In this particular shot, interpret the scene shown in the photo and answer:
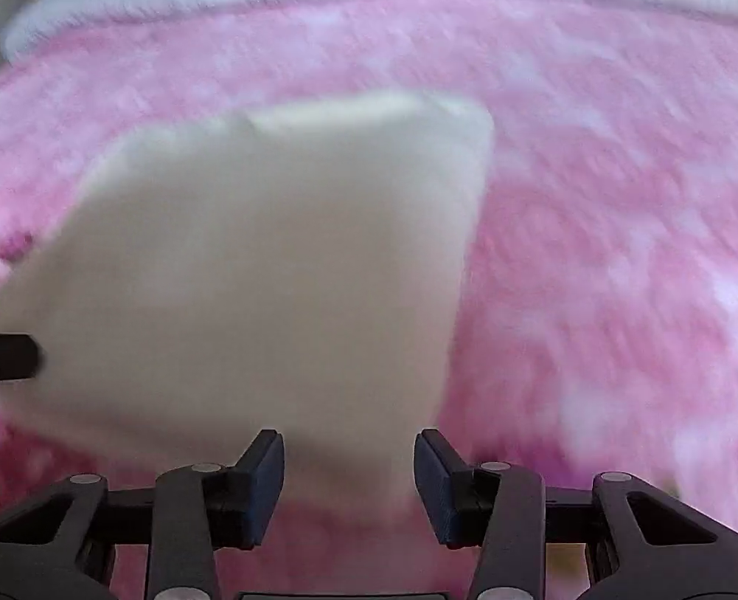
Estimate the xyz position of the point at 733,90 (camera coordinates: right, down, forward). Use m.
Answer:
(0.382, -0.220, 0.456)

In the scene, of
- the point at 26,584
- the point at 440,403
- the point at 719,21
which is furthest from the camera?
the point at 719,21

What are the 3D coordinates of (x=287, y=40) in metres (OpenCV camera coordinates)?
(-0.099, -0.326, 0.636)

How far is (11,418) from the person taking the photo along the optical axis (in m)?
0.227

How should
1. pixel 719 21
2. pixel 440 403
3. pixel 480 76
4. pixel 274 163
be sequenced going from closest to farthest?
1. pixel 440 403
2. pixel 274 163
3. pixel 480 76
4. pixel 719 21

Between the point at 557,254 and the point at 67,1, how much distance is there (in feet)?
3.225

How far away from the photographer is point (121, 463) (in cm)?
21.1

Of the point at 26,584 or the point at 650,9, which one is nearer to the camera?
the point at 26,584

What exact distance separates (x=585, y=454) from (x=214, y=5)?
84.6 centimetres

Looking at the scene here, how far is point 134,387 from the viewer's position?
0.221 meters

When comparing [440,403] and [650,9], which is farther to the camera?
[650,9]

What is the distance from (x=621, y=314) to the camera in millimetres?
247

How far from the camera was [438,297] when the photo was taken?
24.5 cm

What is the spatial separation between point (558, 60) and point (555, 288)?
14.40 inches

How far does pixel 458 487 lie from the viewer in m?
0.095

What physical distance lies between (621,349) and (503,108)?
0.271 meters

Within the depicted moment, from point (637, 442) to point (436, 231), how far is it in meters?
0.140

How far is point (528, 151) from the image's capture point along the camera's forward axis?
1.210ft

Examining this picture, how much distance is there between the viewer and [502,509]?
3.17 inches

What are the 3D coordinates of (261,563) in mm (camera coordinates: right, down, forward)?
(-37, 92, 176)

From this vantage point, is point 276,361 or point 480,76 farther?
point 480,76

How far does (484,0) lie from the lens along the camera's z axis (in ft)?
2.213

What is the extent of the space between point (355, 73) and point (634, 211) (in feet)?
1.077
